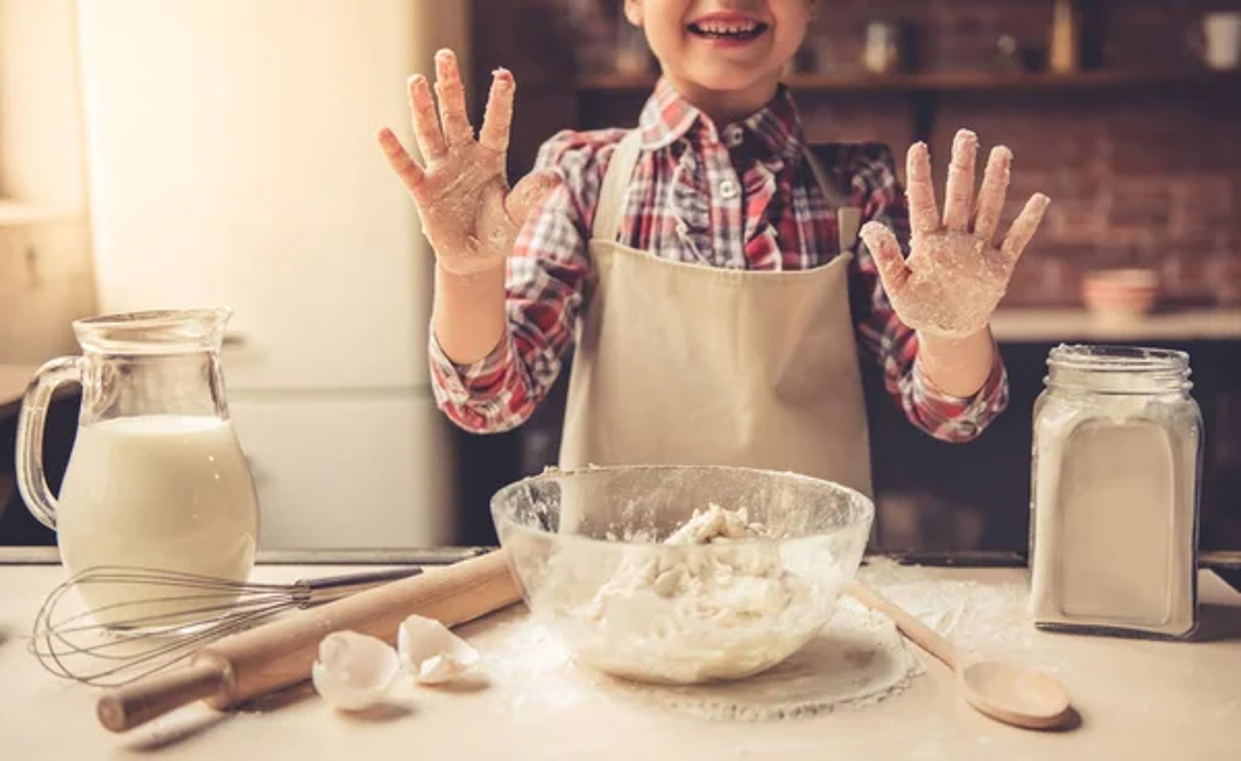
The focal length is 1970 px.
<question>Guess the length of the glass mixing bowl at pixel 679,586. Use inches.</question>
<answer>8.0 in</answer>
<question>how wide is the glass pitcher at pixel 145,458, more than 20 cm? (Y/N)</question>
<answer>N</answer>
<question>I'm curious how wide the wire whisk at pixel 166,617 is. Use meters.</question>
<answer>0.057 m</answer>
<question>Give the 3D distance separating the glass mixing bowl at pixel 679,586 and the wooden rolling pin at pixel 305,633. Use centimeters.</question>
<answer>22.0 cm</answer>
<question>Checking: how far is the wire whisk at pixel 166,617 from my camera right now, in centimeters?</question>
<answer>122.4 cm</answer>
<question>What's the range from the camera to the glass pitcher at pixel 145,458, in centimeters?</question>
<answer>122.0 cm</answer>
